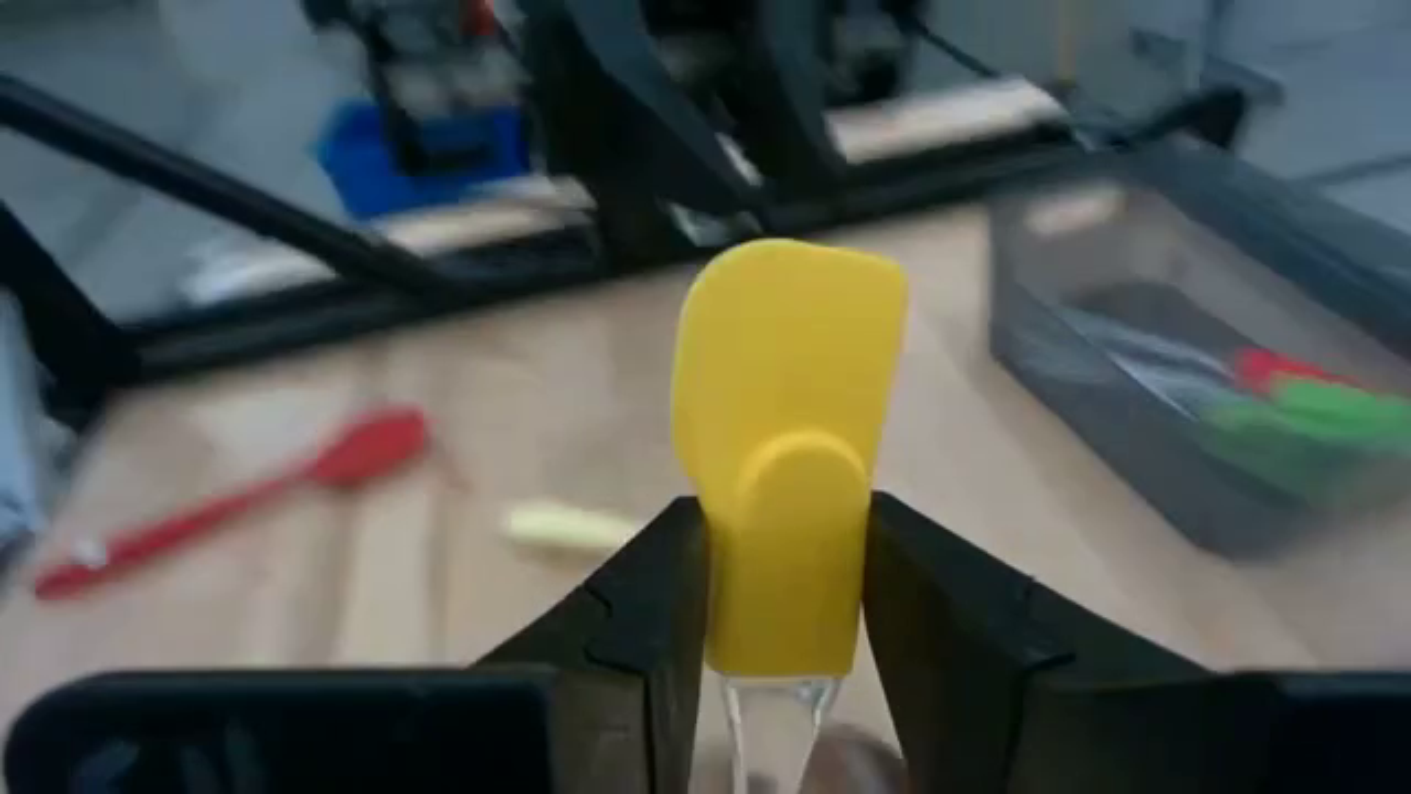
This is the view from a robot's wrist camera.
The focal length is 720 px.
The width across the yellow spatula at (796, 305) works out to 26mm.
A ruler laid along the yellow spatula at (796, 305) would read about 58mm.
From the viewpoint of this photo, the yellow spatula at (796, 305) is 91mm away.
